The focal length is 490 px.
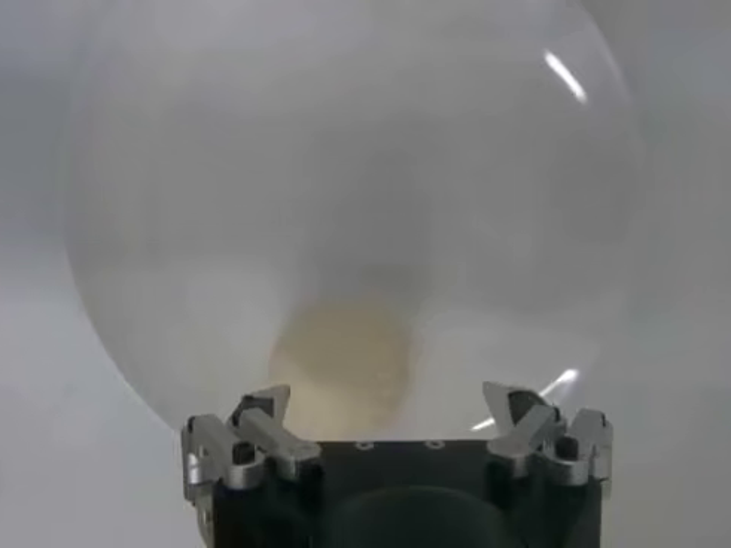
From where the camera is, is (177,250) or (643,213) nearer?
(177,250)

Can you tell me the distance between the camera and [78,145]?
243 mm

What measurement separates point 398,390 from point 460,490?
15.6 cm

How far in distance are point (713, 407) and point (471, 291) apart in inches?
7.71

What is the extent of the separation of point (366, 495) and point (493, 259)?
0.616ft

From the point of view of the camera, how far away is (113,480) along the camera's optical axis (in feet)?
0.92

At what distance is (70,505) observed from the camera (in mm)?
280

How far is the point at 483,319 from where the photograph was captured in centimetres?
29.6

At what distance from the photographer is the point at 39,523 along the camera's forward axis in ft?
0.92

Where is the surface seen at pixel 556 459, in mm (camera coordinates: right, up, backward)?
(58, -57, -148)

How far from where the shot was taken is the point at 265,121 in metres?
0.27

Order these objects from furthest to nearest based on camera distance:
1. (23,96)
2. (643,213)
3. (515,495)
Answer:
1. (643,213)
2. (23,96)
3. (515,495)

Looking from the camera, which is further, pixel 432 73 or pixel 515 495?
pixel 432 73

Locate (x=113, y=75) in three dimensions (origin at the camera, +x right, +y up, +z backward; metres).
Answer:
(-0.124, 0.098, -0.242)

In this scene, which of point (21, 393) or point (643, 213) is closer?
point (21, 393)

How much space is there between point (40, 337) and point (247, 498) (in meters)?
0.20

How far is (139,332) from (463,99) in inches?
8.72

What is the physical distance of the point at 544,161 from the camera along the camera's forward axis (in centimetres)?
28.5

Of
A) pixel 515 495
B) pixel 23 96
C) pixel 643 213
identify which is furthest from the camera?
pixel 643 213

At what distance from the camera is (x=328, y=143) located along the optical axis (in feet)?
0.90

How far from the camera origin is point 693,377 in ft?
1.07

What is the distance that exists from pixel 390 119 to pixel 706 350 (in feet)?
0.85

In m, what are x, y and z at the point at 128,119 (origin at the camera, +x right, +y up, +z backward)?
(-0.120, 0.078, -0.249)
